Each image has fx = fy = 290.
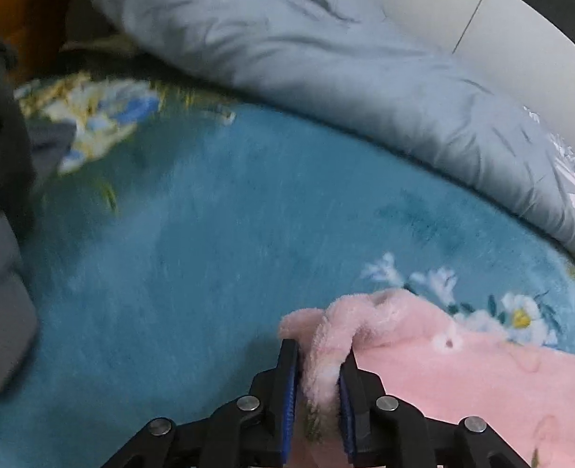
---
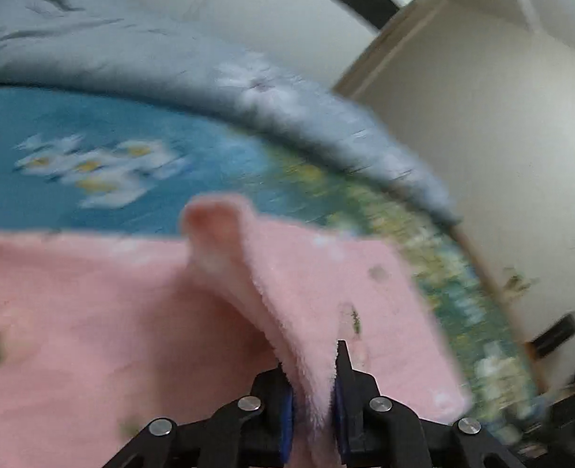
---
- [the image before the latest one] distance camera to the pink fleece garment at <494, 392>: 13.2 cm
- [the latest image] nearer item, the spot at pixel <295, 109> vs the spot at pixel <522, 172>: The spot at pixel <295, 109>
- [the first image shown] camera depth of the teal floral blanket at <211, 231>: 19.8 cm
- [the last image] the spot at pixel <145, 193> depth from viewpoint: 29.6 cm
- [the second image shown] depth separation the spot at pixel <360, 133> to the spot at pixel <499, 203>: 99.6 cm
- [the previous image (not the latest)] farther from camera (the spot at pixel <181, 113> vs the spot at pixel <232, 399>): The spot at pixel <181, 113>
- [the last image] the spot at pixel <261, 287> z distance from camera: 11.0 cm
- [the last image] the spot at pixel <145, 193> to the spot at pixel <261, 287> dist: 24.8 cm
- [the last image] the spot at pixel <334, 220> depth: 48.4 cm
